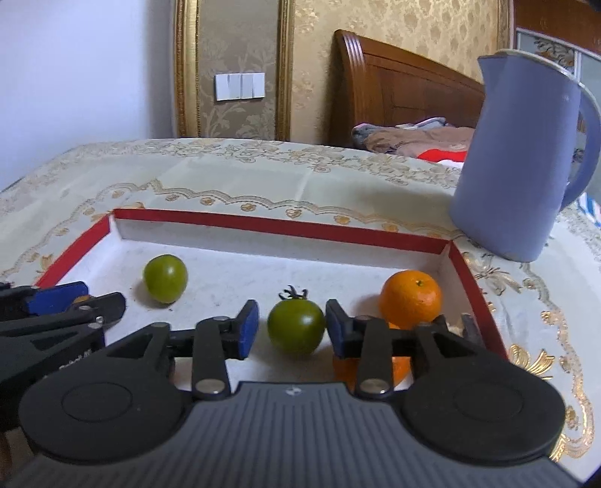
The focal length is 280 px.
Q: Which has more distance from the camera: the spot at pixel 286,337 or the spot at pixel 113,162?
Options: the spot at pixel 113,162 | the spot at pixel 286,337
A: the spot at pixel 113,162
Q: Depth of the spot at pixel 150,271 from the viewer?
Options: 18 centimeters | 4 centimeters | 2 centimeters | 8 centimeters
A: 18 centimeters
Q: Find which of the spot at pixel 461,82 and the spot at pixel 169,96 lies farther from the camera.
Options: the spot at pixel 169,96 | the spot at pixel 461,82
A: the spot at pixel 461,82
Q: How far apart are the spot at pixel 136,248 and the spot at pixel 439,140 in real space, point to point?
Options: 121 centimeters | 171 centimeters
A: 121 centimeters
